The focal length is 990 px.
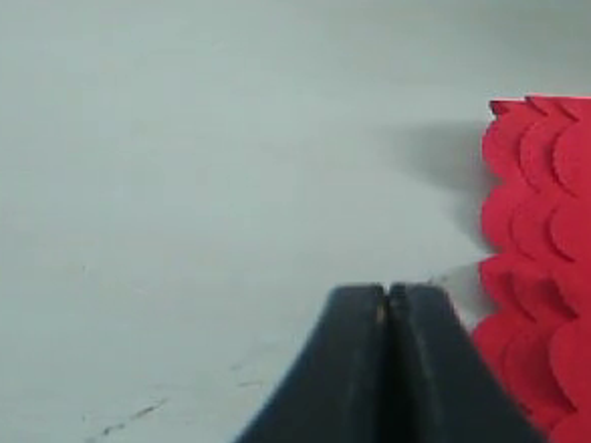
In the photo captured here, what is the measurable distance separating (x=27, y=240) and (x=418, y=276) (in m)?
0.158

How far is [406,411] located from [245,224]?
1.073ft

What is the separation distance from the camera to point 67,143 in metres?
0.466

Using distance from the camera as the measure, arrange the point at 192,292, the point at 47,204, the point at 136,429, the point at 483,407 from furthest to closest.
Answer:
the point at 47,204 → the point at 192,292 → the point at 136,429 → the point at 483,407

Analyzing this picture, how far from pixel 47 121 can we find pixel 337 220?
6.14 inches

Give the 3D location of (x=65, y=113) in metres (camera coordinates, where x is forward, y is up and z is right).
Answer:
(0.484, 0.052, -0.109)

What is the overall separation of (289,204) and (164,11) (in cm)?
18.9

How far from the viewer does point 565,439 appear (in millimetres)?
318

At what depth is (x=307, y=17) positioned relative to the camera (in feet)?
1.814

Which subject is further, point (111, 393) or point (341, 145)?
point (341, 145)

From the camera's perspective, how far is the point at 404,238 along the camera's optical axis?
0.406 metres

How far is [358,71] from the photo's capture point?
507 mm

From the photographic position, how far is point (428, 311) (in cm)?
11.0

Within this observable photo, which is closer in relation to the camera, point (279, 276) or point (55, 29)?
point (279, 276)

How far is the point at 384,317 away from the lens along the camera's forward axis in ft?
0.350

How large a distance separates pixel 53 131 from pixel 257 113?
0.094 m

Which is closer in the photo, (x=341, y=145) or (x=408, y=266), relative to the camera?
(x=408, y=266)

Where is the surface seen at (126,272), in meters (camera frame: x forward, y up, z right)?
(0.399, -0.019, -0.065)

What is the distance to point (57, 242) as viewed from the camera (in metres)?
0.414

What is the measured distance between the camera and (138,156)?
457mm

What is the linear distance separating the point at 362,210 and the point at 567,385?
0.404 ft

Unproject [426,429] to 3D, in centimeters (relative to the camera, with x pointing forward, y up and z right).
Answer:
(8.6, -1.7, 1.1)

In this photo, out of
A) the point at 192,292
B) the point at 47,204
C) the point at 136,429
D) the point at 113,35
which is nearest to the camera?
the point at 136,429
